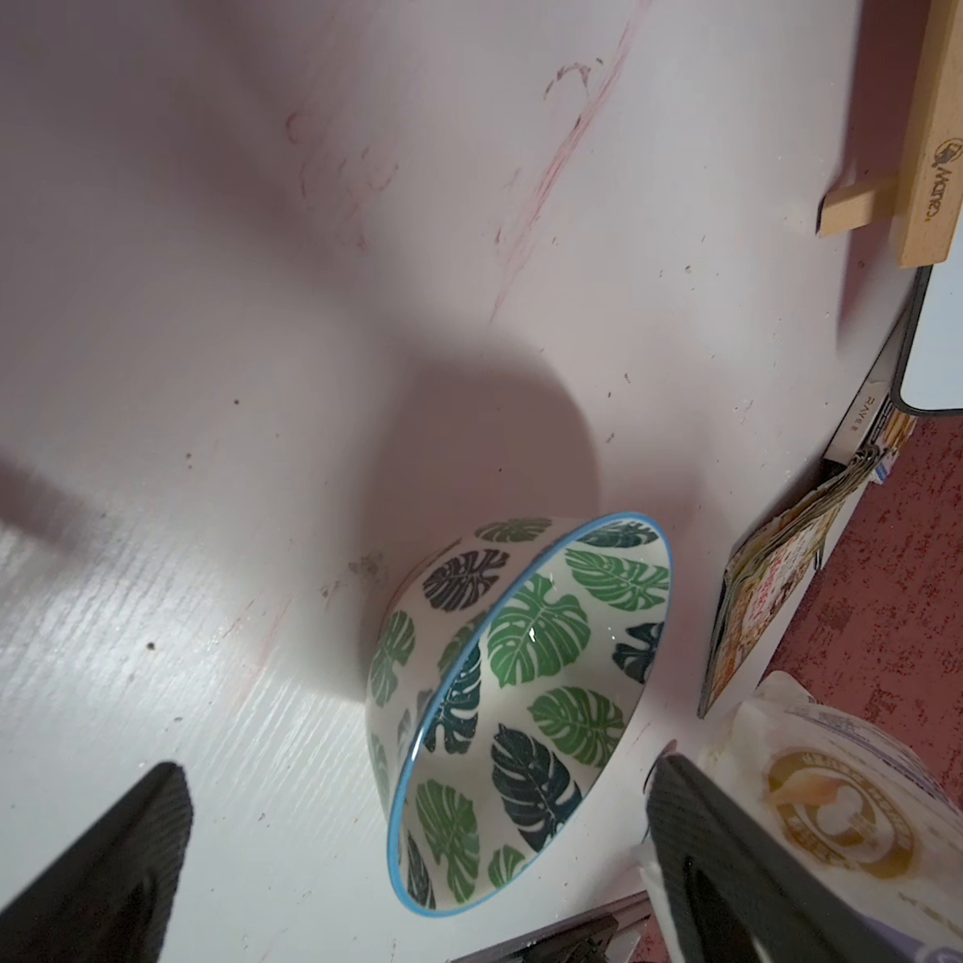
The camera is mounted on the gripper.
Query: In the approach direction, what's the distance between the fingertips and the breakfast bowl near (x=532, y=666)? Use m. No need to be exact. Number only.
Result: 0.10
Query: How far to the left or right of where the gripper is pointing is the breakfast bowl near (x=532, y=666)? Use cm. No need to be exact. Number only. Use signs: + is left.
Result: -4
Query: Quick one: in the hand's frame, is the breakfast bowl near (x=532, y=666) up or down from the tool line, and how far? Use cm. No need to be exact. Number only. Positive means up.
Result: -7
